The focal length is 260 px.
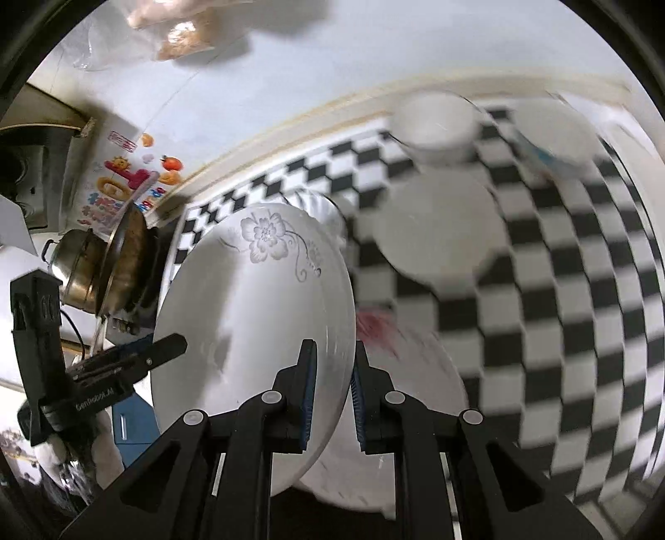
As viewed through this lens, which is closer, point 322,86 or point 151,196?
point 322,86

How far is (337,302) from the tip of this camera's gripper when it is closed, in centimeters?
2.5

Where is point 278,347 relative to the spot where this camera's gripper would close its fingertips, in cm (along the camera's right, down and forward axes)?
(-3.7, 0.9, 3.7)

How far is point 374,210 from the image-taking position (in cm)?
29.1

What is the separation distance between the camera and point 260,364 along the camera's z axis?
171 millimetres

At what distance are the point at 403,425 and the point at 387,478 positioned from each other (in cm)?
18.5

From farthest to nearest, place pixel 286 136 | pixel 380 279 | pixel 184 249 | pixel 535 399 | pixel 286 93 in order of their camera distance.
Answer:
pixel 184 249
pixel 286 136
pixel 286 93
pixel 380 279
pixel 535 399

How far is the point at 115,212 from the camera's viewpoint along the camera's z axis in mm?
626

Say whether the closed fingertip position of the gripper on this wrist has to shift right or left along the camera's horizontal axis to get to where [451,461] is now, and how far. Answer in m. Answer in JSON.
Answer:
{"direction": "right", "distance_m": 0.037}

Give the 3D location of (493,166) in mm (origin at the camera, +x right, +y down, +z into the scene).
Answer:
(185, -128, 230)

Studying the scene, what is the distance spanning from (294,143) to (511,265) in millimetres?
388

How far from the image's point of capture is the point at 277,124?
0.38 meters

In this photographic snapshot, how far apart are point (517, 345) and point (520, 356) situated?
0.033 feet

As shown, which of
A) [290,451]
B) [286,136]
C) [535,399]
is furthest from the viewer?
[286,136]

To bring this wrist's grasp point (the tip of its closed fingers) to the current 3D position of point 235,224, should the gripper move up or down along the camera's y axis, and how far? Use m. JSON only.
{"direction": "up", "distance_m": 0.080}

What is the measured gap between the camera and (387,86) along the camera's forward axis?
0.954 ft

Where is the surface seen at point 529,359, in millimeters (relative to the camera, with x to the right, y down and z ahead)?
(174, 70, 169)

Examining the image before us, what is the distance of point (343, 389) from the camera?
0.359 ft

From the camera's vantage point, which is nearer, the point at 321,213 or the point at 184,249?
the point at 321,213

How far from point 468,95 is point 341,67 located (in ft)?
0.61

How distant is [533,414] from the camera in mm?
150

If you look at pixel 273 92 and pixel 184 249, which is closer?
pixel 273 92

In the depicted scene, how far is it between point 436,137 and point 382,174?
8.6 centimetres

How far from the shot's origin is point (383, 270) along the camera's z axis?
266mm

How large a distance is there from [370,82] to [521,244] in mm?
294

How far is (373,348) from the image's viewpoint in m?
0.24

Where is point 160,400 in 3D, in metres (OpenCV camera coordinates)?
(-0.159, 0.112, 0.180)
